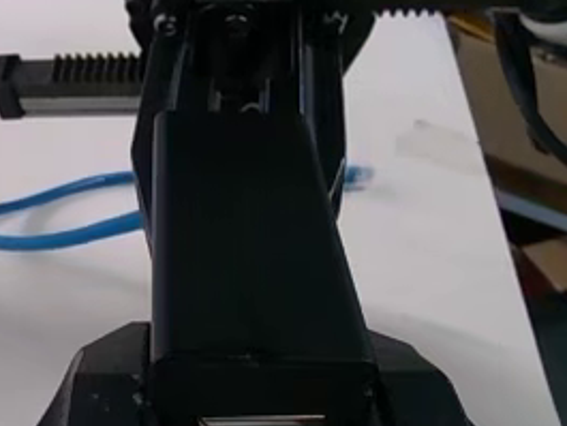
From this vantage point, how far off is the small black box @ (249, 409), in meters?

0.075 meters or so.

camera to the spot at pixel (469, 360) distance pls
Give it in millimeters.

That's 359 millimeters.

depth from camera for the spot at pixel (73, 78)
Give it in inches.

Estimated at 6.8 inches.

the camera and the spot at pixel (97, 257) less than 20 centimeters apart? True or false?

False.

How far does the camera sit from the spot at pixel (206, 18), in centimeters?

Its depth is about 15.3 centimeters.

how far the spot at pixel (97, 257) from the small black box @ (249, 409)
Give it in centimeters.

26.5 centimeters or so.

